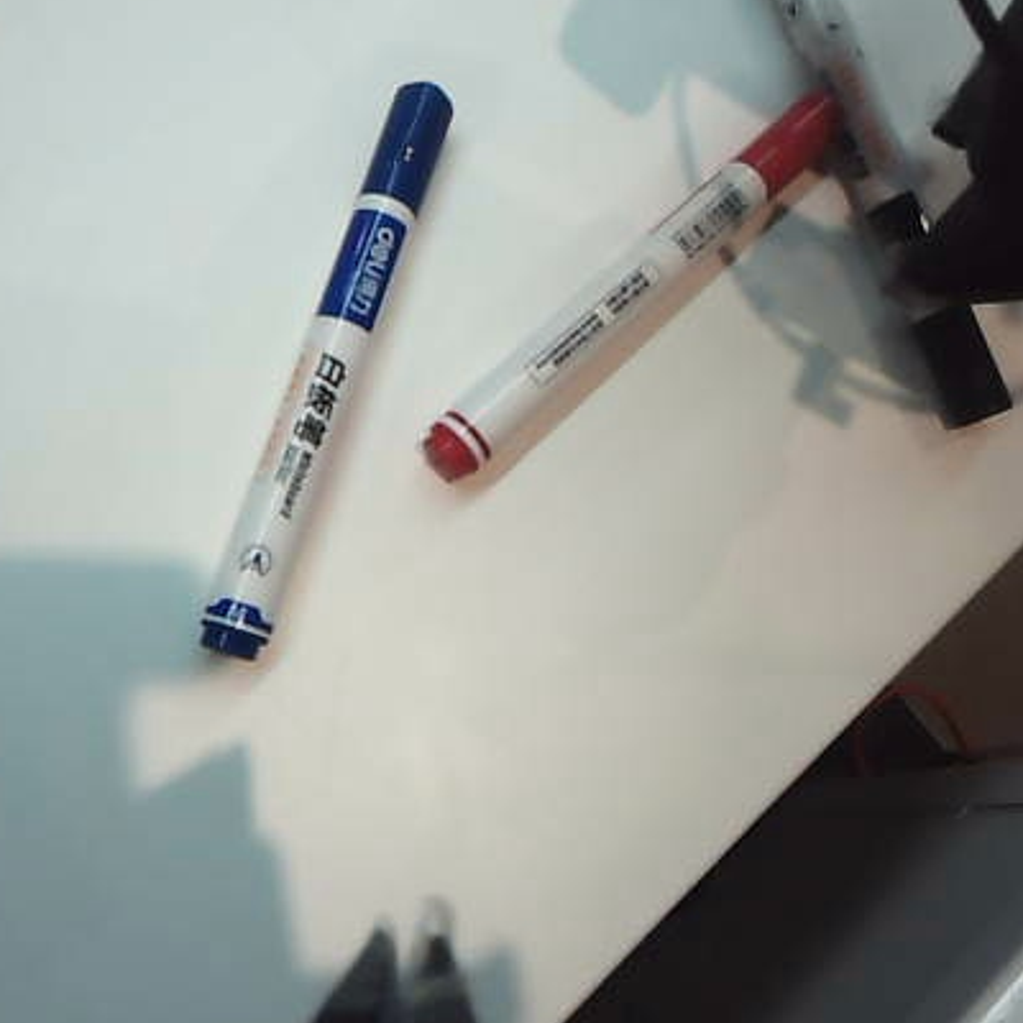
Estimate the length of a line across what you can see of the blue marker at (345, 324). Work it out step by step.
Actual size ≈ 14.5 cm
Opposite edges: (226, 654), (433, 85)
Size in pixels = sqrt((433 - 226)^2 + (654 - 85)^2) = 605 px
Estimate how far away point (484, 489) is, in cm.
28.4
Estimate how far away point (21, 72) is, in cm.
27.6
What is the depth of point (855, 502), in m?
0.31
